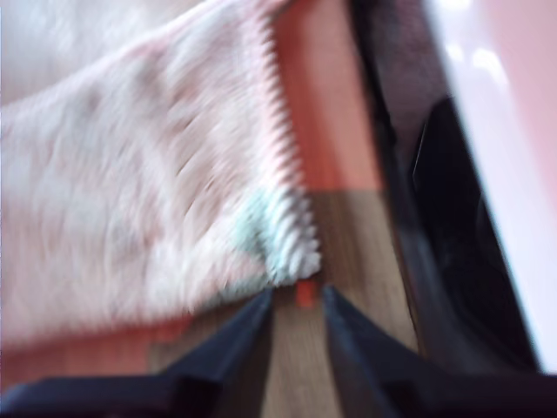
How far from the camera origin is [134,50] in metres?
0.201

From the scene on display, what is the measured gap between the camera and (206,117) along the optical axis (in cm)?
17.5

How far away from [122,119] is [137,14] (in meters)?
0.068

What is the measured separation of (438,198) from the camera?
5.90 inches

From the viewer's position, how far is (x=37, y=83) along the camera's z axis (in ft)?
0.804

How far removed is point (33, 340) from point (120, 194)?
0.289 ft

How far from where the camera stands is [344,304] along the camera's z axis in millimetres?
115

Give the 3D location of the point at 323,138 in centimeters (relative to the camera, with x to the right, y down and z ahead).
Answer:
(1.6, -3.2, 16.6)

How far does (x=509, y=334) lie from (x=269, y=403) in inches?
3.69

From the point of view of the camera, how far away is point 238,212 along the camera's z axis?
0.161 metres

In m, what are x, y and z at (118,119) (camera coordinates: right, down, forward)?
(-0.082, -0.047, 0.197)

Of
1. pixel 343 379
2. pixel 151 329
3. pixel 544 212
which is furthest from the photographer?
pixel 151 329

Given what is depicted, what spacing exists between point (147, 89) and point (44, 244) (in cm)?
9.6

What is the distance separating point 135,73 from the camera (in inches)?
7.70

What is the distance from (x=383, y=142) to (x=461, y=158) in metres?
0.030

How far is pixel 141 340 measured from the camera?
18.8 cm

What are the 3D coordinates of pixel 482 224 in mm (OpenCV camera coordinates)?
(72, 4, 144)

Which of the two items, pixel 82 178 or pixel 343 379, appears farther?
pixel 82 178

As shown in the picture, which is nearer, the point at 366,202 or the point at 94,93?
the point at 366,202

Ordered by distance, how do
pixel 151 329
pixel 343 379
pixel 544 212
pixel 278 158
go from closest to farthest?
pixel 343 379 → pixel 544 212 → pixel 278 158 → pixel 151 329

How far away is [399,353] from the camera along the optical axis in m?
0.087

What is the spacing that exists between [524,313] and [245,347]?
0.100m
